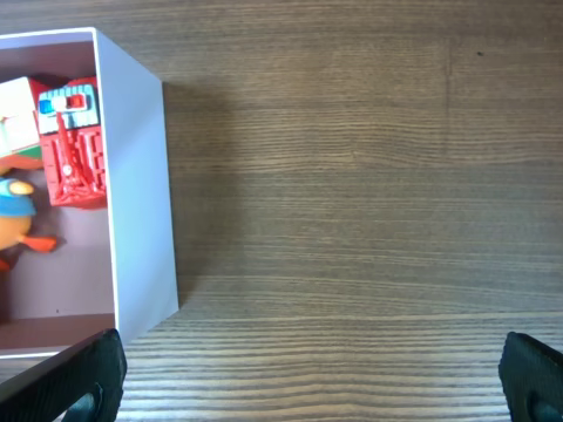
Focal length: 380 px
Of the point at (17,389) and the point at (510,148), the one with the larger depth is the point at (510,148).
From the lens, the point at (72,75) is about 30.6 cm away.
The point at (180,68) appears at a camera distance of 32.0 cm.
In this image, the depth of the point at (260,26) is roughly 31.3 cm.
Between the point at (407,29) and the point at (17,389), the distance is 32.6 cm.
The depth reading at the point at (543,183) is 28.5 cm.
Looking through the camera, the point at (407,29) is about 29.9 cm away.
